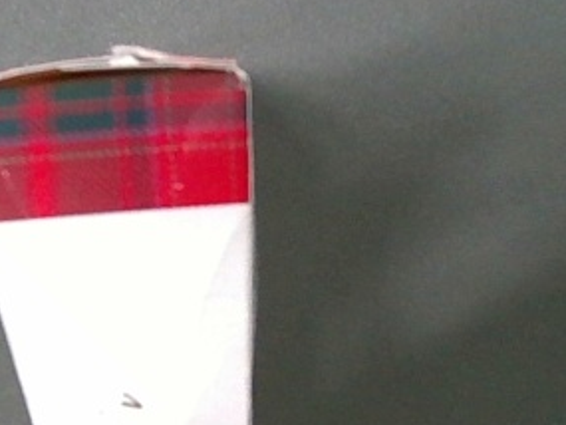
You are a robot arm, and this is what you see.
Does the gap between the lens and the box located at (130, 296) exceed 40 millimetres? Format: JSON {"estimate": true}
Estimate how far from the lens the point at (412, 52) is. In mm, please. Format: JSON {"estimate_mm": 196}
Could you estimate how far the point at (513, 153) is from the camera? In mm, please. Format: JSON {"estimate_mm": 201}
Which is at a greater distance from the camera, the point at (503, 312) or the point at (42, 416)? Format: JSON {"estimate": "point at (503, 312)"}
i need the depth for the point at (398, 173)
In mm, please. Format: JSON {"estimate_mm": 200}
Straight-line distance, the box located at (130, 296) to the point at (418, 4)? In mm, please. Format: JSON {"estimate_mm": 125}
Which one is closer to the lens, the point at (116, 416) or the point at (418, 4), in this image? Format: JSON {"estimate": "point at (116, 416)"}
